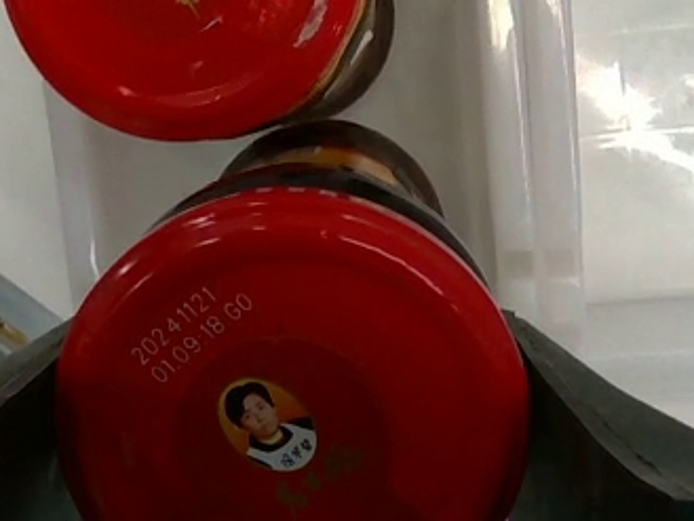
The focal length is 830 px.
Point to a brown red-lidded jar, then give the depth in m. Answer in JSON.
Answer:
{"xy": [296, 403], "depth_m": 0.113}

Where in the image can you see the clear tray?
[530,45]

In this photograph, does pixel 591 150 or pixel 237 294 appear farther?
pixel 591 150

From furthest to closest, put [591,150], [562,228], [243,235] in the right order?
[591,150], [562,228], [243,235]

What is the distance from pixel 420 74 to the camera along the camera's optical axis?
27.1 cm

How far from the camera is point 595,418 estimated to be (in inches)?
3.85

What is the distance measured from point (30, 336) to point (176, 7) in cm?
20.3

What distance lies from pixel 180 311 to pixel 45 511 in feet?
0.11

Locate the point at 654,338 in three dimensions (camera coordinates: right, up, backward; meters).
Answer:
(0.092, -0.023, -0.248)

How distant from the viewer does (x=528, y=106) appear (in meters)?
0.20

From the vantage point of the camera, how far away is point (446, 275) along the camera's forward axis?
111 millimetres

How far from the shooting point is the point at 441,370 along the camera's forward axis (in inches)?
4.38

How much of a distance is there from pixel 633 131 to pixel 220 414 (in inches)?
7.92

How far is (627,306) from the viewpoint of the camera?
273 millimetres

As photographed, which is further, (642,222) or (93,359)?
(642,222)

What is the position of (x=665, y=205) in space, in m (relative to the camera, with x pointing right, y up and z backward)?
(0.105, 0.018, -0.272)

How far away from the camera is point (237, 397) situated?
0.369 ft

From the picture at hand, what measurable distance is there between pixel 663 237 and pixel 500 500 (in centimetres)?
18.4

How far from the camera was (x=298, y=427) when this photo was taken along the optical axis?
114 mm
